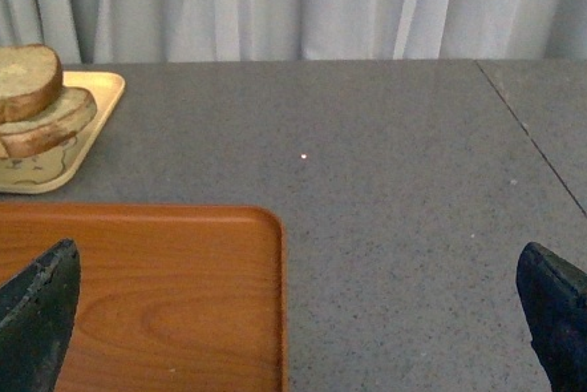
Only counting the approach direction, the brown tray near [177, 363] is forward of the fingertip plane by 145 millimeters.
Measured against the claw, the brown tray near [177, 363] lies left.
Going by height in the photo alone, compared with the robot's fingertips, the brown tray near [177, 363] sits lower.
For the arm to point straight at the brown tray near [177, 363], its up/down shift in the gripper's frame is 226 millimeters down.
